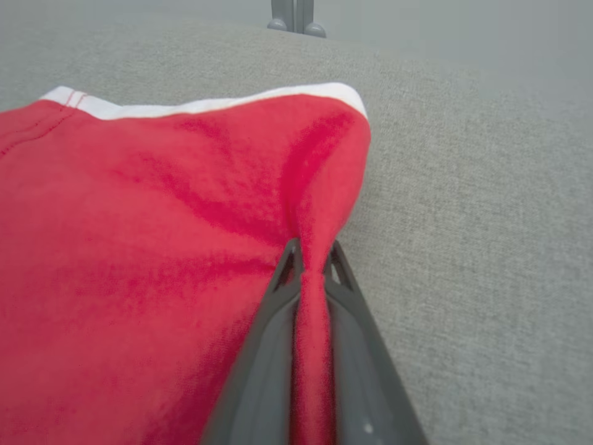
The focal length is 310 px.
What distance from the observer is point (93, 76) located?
8.19 inches

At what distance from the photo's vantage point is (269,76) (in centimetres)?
20.9

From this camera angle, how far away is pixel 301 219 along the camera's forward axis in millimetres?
109

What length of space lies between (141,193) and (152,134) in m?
0.034

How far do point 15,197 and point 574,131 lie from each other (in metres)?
0.313

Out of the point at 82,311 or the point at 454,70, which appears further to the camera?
the point at 454,70

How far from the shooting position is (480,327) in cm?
11.7

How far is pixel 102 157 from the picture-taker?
0.144 m

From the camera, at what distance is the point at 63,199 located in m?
0.131

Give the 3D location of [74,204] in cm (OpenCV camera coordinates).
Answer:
(-9.4, -0.7, 12.9)

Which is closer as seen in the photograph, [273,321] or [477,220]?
[273,321]

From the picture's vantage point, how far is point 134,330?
4.27 inches

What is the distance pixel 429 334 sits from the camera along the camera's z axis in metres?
0.116

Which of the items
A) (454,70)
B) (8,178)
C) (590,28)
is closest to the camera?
(8,178)

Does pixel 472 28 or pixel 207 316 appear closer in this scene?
pixel 207 316

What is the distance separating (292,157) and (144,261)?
71 millimetres

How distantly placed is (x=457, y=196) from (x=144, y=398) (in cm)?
15.8

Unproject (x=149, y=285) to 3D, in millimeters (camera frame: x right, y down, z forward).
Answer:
(-55, 24, 116)

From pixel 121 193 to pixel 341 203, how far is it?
9.6cm

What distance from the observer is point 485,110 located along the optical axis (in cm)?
19.7

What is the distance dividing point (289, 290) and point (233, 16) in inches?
24.81

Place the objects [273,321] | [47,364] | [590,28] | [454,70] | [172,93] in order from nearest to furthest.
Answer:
1. [273,321]
2. [47,364]
3. [172,93]
4. [454,70]
5. [590,28]

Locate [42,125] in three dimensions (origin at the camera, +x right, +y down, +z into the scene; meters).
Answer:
(-0.137, -0.052, 0.162)
